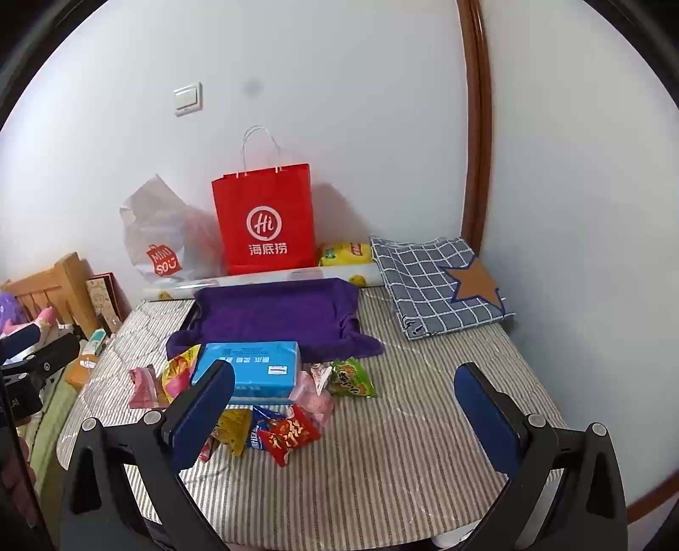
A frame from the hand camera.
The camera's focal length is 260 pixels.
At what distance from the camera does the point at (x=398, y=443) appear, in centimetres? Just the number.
29.2

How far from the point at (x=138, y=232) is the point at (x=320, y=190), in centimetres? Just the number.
48.5

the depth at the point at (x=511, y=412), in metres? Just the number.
0.066

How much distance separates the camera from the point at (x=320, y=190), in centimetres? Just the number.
66.6

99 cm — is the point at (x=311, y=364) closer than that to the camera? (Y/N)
Y

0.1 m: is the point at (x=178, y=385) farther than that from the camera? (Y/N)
Y

